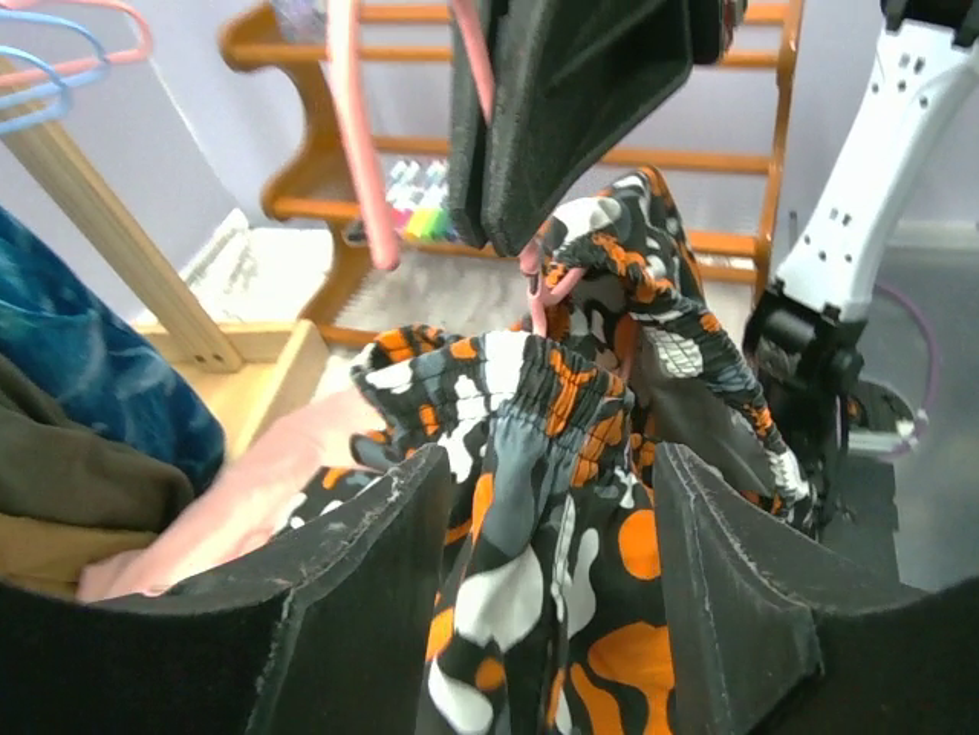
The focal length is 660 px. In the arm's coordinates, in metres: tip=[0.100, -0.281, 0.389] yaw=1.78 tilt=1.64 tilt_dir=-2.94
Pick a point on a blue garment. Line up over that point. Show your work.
Blue garment: at (6, 284)
Going straight down, the gripper lands at: (589, 604)
Offset right in the picture ≈ -0.305 m
Offset up in the picture ≈ 0.186 m
Picture right, in the arm's axes = (cos(yaw), sin(yaw)) = (cos(1.78), sin(1.78)) = (-0.208, 0.978)
Picture up, in the arm's axes = (-sin(yaw), cos(yaw)) = (-0.978, -0.208)
Move = offset right × picture right + offset up × picture up = -0.305 × (-0.208, 0.978) + 0.186 × (-0.978, -0.208) = (-0.118, -0.337) m
New position = tip + move = (0.100, -0.281) + (-0.118, -0.337) = (-0.018, -0.618) m
Distance to move = √((-0.118)² + (-0.337)²) = 0.357 m
Lined up already (within 0.02 m)? 0.357 ≥ 0.02, so no
